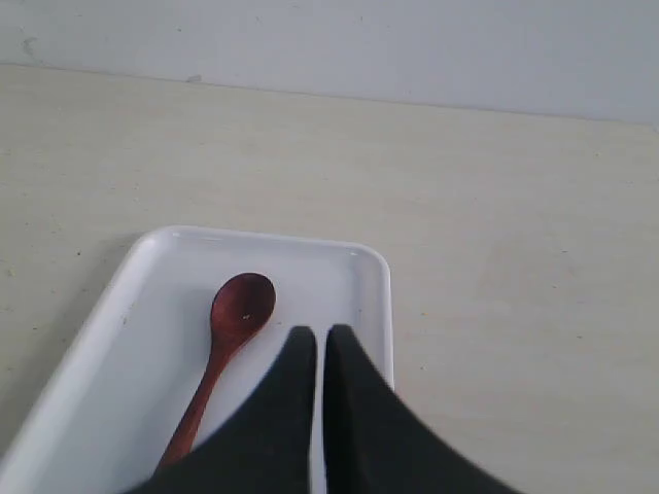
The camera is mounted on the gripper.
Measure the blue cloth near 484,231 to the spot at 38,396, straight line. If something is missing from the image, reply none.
none
Is the spot at 541,275 more remote from the camera than the spot at 285,23?
nope
Of the two, the spot at 472,57 and the tray near 355,273, which one is farther back? If something is missing from the image, reply none.
the spot at 472,57
farther from camera: the spot at 125,59 than the spot at 646,320?
yep
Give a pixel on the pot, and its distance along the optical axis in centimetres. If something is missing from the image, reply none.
none
